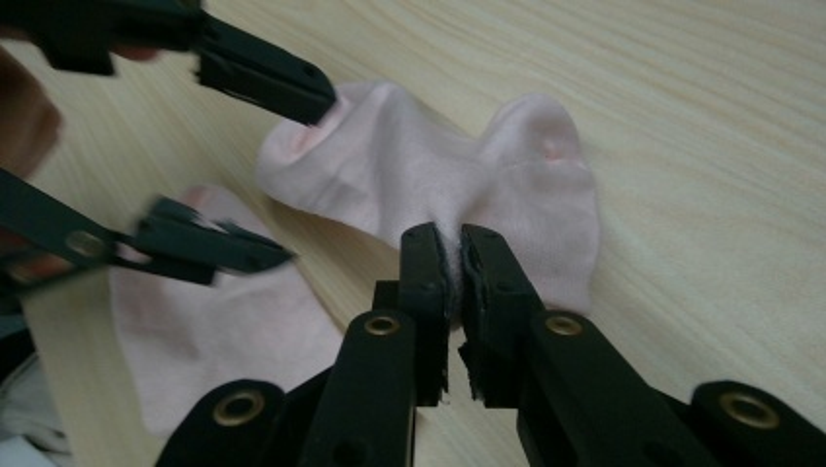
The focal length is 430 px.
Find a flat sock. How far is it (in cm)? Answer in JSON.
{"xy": [242, 329], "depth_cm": 18.4}
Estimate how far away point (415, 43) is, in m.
0.22
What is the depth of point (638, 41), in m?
0.18
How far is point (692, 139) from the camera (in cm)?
16.0
